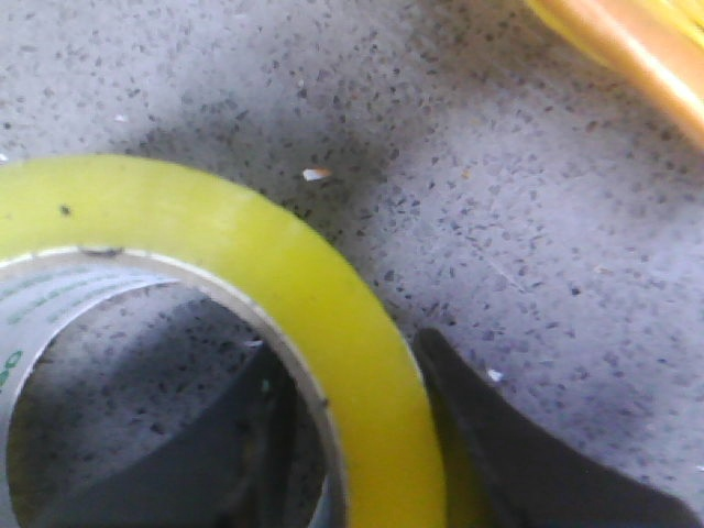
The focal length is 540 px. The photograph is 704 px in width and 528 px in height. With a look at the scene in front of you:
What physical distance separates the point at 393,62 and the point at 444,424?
0.303 ft

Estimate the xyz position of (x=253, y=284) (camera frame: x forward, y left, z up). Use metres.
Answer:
(0.081, 0.015, -0.006)

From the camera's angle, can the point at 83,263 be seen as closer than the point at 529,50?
Yes

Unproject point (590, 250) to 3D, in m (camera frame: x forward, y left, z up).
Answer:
(0.137, -0.059, -0.002)

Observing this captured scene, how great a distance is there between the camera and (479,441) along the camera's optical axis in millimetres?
74

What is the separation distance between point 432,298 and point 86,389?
0.277ft

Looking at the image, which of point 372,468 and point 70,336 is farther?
point 70,336

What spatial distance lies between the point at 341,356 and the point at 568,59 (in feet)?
0.344

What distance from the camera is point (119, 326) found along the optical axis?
0.424 feet

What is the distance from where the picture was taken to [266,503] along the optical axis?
0.183ft

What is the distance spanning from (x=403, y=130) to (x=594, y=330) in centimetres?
6.9

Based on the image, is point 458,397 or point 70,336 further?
point 70,336

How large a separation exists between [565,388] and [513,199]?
0.048 m

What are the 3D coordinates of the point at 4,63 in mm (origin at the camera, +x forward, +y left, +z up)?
(136, 87, 45)

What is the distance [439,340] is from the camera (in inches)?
4.47

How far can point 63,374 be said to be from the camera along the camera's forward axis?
5.01 inches

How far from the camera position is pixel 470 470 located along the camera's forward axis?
7.3 centimetres

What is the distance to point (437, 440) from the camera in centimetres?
8.9

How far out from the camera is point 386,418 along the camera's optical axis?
84mm

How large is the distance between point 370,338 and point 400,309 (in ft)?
0.153

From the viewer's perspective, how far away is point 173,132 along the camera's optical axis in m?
0.136
